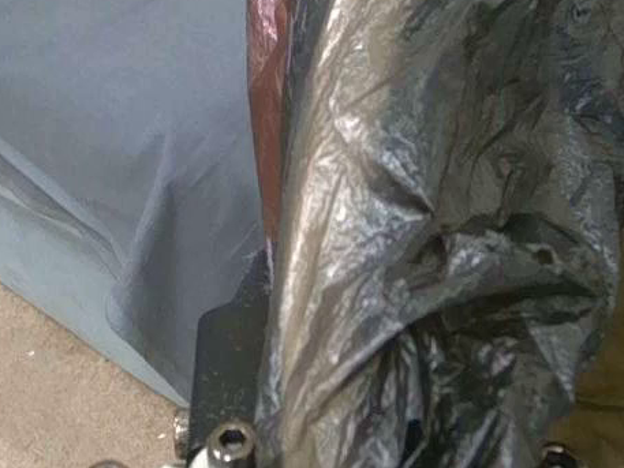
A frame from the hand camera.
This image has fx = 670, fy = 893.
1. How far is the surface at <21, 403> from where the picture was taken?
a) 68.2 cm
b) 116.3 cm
a
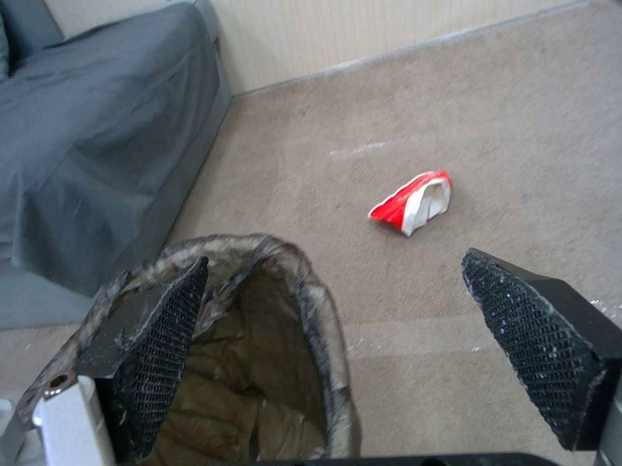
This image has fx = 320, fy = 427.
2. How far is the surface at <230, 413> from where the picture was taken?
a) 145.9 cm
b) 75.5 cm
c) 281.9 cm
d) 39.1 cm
d
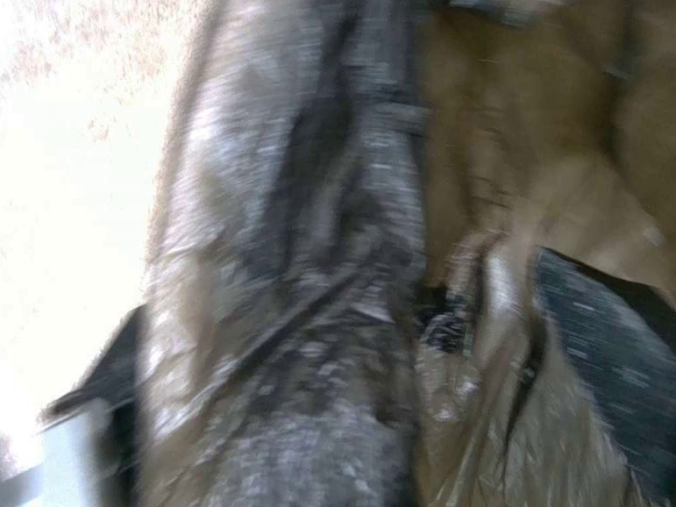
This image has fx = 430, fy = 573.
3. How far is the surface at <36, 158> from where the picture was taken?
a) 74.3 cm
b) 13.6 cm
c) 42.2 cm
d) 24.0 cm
c
